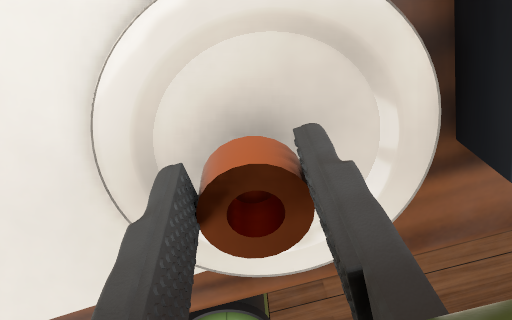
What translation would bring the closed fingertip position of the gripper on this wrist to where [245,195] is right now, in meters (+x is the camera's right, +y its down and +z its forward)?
(0.000, 0.017, 0.005)

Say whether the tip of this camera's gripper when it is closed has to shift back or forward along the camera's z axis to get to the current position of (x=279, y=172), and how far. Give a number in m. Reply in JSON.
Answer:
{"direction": "back", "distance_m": 0.026}

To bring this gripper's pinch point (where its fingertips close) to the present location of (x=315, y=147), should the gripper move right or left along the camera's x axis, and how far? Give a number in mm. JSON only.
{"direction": "right", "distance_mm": 24}

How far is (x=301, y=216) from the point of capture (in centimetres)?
13.0

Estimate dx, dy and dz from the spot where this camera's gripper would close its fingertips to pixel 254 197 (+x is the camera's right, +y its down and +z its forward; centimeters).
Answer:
(0.4, 1.8, 0.5)

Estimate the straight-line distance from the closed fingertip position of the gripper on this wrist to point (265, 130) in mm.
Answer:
41

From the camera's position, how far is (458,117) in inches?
7.91

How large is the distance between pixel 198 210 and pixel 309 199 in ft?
0.133

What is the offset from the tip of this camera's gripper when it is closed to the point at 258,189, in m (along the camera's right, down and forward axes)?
(0.006, 0.012, -0.023)

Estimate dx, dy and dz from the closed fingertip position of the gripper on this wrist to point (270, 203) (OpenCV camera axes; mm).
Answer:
(11, 20, 2)

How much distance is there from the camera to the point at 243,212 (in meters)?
0.146

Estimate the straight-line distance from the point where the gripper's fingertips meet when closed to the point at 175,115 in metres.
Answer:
0.051

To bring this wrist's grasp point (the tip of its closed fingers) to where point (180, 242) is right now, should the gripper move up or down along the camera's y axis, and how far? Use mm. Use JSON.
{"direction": "down", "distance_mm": 27}

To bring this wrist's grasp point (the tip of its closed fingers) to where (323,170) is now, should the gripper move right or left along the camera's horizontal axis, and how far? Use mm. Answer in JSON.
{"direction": "right", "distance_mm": 24}

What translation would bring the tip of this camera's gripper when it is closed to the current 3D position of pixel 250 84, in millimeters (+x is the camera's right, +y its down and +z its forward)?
(2, -35, 25)

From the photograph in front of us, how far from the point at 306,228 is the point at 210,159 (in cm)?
4.6

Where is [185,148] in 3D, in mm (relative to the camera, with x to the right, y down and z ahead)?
(-38, -6, 186)

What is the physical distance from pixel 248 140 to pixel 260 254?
4.6 cm

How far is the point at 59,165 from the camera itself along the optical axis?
192 millimetres

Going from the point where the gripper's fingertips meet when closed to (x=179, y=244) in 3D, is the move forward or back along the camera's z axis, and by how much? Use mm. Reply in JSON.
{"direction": "back", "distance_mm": 42}
